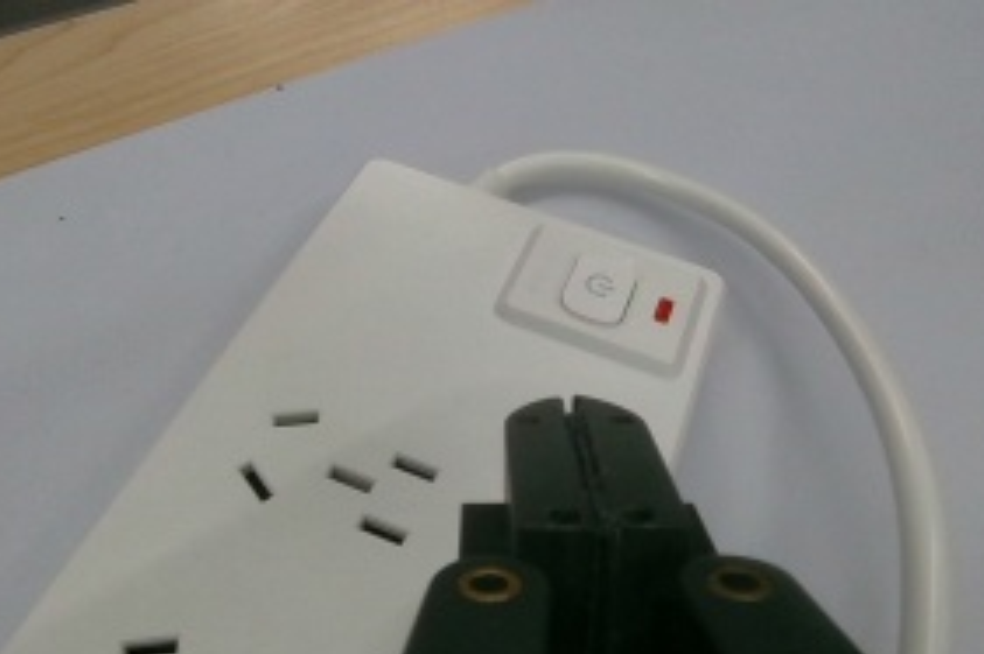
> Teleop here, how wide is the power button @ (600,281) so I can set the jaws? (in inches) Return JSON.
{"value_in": 0.5}
